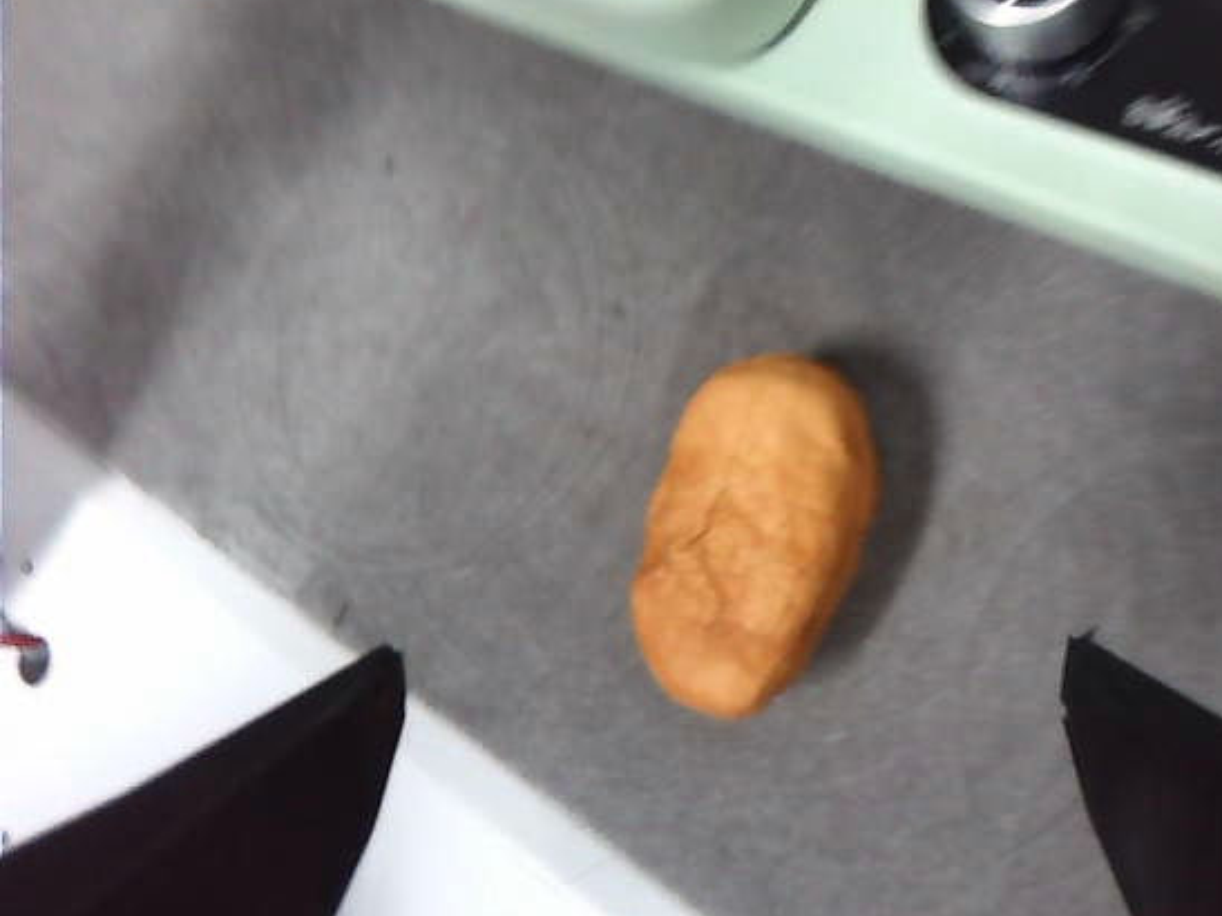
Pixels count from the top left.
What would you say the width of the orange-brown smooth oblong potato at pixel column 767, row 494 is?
0.054 meters

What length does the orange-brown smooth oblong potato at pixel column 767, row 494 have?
0.091 meters

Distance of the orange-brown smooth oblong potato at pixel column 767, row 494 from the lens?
0.241 meters

